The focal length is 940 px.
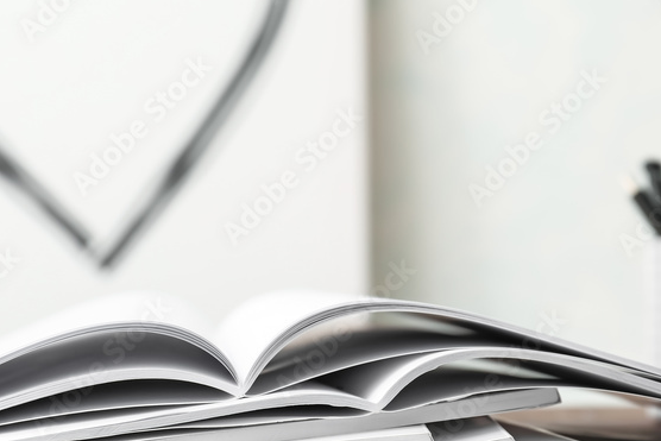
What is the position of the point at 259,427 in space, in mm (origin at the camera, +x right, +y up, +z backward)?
(-27, -79, -368)

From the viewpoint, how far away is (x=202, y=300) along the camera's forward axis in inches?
37.7

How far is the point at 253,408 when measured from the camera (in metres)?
0.36

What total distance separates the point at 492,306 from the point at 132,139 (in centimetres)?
41

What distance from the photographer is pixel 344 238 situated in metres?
0.95

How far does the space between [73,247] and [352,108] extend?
314 millimetres

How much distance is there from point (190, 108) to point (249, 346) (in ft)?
1.93

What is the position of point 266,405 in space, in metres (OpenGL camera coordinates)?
(-0.02, -0.07, -0.36)

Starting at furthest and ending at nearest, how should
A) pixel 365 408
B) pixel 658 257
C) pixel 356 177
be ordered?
pixel 356 177
pixel 658 257
pixel 365 408

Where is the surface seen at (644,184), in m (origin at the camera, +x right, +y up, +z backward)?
(0.34, 0.04, -0.98)

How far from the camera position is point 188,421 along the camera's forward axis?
0.36 m

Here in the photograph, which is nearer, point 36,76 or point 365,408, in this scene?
point 365,408

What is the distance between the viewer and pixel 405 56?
995 millimetres

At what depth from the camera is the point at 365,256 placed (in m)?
0.95

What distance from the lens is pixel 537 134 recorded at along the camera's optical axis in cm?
99

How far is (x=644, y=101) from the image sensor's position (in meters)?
0.98

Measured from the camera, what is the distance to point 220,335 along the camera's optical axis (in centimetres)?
52

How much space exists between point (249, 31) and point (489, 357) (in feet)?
2.20

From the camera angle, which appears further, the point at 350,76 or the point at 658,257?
the point at 350,76

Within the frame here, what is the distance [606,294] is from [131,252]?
0.49 m

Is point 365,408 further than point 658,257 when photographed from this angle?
No

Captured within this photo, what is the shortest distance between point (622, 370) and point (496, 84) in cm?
65

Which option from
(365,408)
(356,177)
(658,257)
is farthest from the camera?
(356,177)
